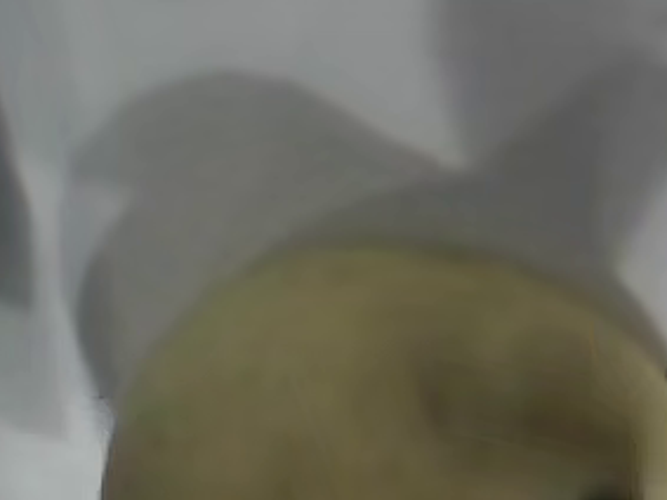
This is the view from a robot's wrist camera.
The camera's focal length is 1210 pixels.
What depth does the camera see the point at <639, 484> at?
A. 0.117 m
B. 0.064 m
A
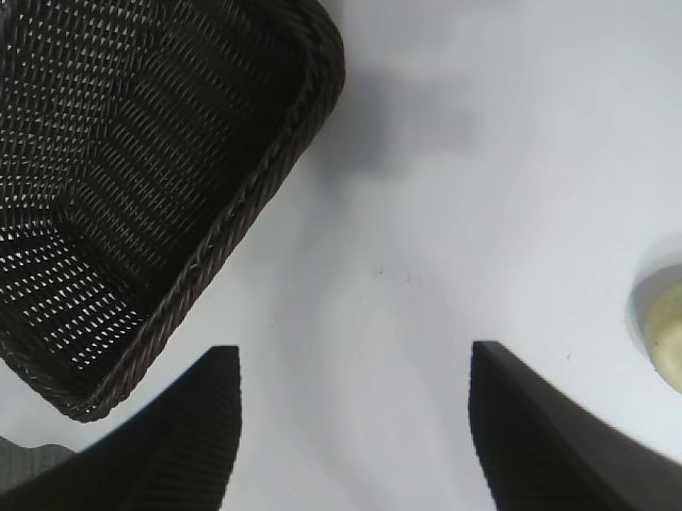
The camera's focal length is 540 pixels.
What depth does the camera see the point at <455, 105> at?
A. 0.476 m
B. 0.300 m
B
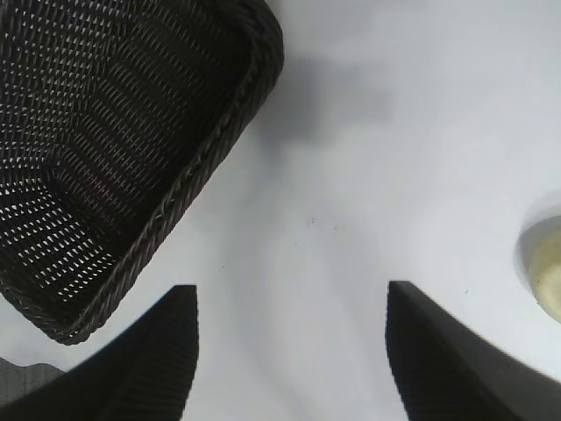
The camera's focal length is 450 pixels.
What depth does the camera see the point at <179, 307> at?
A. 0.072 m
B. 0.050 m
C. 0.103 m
C
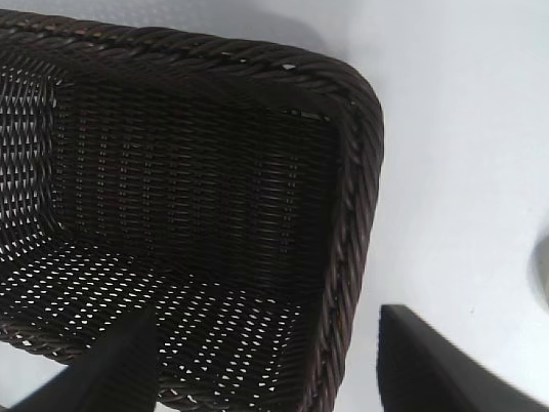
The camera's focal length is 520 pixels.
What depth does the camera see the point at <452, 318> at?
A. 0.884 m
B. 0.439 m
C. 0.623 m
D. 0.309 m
D
